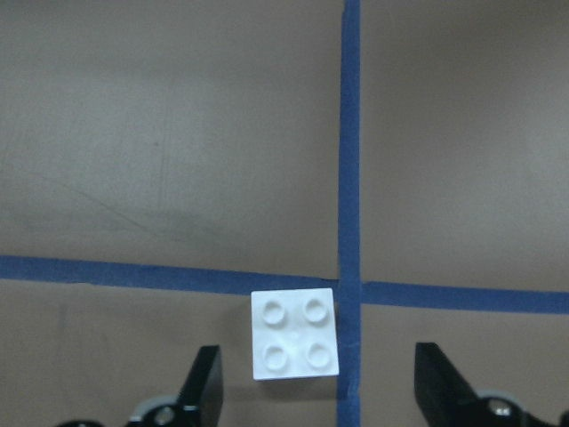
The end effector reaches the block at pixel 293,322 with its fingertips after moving 0.9 cm left, 1.6 cm up and 0.0 cm back.
